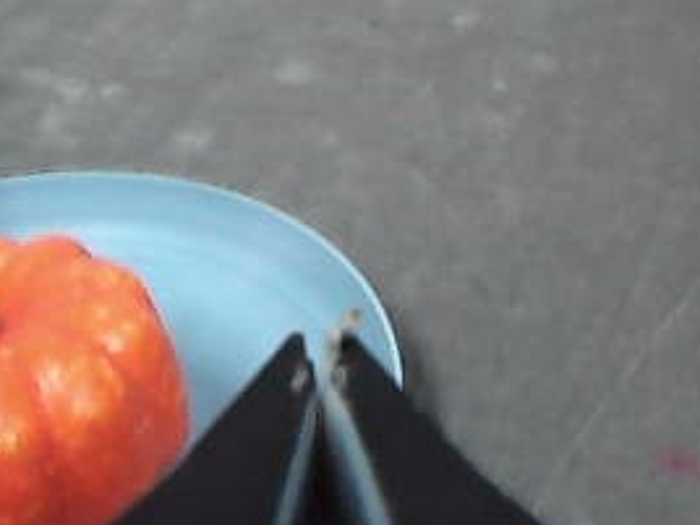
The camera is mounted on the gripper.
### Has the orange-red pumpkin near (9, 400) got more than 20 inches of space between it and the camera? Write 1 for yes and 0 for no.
0

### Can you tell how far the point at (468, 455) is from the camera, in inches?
12.2 inches.

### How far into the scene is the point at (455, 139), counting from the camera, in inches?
17.1 inches.

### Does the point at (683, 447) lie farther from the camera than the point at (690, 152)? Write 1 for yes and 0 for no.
0

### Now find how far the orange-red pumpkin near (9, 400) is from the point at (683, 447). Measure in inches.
6.6 inches.

